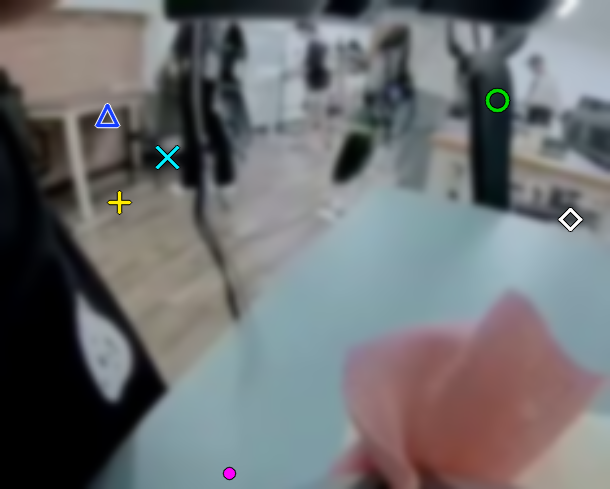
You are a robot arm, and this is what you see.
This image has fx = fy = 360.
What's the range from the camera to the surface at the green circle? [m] 0.502 m
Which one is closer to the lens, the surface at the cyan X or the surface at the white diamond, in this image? The surface at the white diamond
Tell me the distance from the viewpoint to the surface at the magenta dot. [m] 0.175 m
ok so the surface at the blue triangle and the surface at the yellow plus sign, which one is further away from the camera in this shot The surface at the blue triangle
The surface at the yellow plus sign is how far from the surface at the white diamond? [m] 3.067 m
